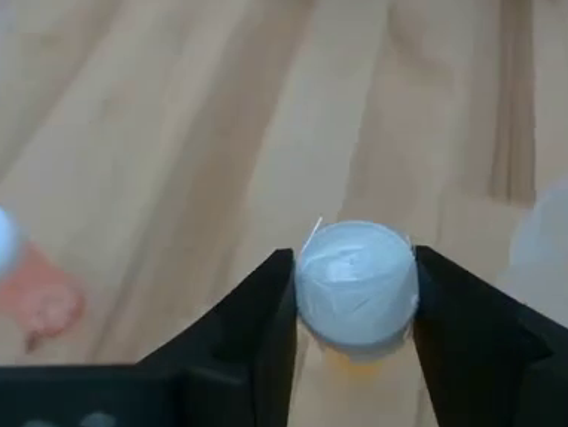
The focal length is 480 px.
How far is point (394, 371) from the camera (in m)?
0.18
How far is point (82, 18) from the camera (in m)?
0.28
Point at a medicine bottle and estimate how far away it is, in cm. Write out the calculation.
Pixel: (356, 283)
Endpoints: (356, 220), (356, 357)
Span in pixels = 357 - 220 = 137 px
Actual span ≈ 3.0 cm
Depth = focal length * actual span / span in pixels = 480 * 3.0 / 137 = 10.5 cm
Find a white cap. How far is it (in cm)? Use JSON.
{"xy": [312, 295], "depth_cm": 10.4}
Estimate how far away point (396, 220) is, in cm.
21.5
